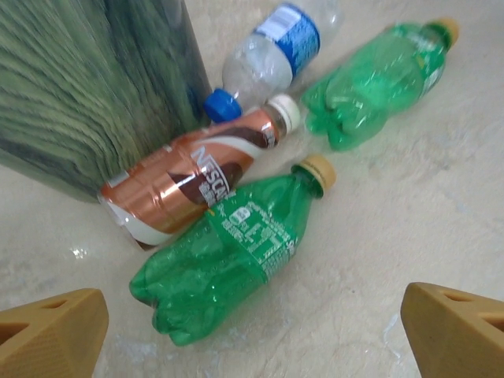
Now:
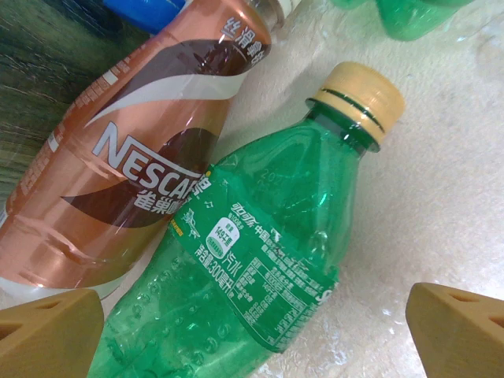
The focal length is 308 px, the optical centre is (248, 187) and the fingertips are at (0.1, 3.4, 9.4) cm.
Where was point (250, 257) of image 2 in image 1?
[255, 223]
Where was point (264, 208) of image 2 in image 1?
[264, 204]
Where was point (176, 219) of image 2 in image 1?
[211, 208]
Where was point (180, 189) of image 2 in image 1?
[220, 191]
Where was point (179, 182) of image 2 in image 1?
[221, 187]
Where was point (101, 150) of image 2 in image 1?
[195, 156]
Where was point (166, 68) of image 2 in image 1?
[234, 133]
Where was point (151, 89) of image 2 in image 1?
[225, 140]
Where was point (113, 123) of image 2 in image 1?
[204, 146]
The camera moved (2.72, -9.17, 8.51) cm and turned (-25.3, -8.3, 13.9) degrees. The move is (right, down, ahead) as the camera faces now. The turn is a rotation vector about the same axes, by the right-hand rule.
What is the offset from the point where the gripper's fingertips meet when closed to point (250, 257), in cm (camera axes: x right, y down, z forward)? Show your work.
Match in image 1: (255, 223)
Lens distortion: small
With the camera's turn undone = (255, 223) rotated by (25.3, 8.3, -13.9) degrees = (294, 75)
Parallax in y = 75 - 257 = -182 px
Pixels from centre = 75 - 187 = -112 px
Depth = (focal length * move down - pixels from centre * move ahead) / parallax = (308 * (-9.17) - (-112) * 8.51) / (-182) = (-2824.36 - (-953.12)) / (-182) = -1871.24 / (-182) = 10.3 cm
Right of the camera = (x - centre x) * depth / focal length = (250 - 248) * 10.3 / 308 = 0.1 cm
Down from the camera = (y - centre y) * depth / focal length = (257 - 187) * 10.3 / 308 = 2.3 cm
From the fingertips = (right, down, depth) - fingertips = (0.1, 2.3, 10.3) - (0.1, 3.4, 9.4) = (0.0, -1.1, 0.9) cm
Would closing now pinch that exact spot? maybe
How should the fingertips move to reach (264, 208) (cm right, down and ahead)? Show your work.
Match in image 1: (264, 204)
Lens distortion: small
With the camera's turn undone = (264, 204) rotated by (25.3, 8.3, -13.9) degrees = (299, 51)
Parallax in y = 51 - 208 = -157 px
Pixels from centre = 51 - 187 = -136 px
Depth = (focal length * move down - pixels from centre * move ahead) / parallax = (308 * (-9.17) - (-136) * 8.51) / (-157) = (-2824.36 - (-1157.36)) / (-157) = -1667 / (-157) = 10.6 cm
Right of the camera = (x - centre x) * depth / focal length = (264 - 248) * 10.6 / 308 = 0.6 cm
Down from the camera = (y - centre y) * depth / focal length = (208 - 187) * 10.6 / 308 = 0.7 cm
From the fingertips = (right, down, depth) - fingertips = (0.6, 0.7, 10.6) - (0.1, 3.4, 9.4) = (0.5, -2.7, 1.2) cm
Would closing now pinch that exact spot? no
